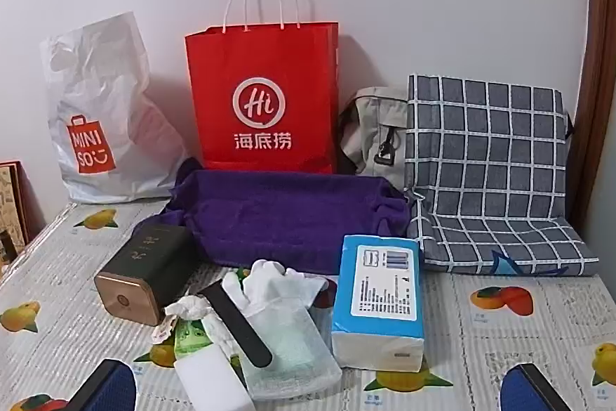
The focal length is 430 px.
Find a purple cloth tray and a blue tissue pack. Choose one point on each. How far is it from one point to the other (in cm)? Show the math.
Purple cloth tray: pixel (283, 213), depth ≈ 67.5 cm
Blue tissue pack: pixel (377, 297), depth ≈ 43.0 cm
Difference across the image ≈ 15.3 cm
Depth difference = 67.5 - 43.0 = 24.5 cm
Distance = √(difference across the image² + depth difference²) = √(15.3² + 24.5²) = 28.9 cm
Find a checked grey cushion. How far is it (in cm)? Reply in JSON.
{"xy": [486, 157], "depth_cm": 61.6}
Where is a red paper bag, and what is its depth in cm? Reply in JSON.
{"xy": [265, 100], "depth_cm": 65.6}
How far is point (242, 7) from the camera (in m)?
0.686
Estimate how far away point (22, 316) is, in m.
0.479
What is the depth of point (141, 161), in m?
0.662
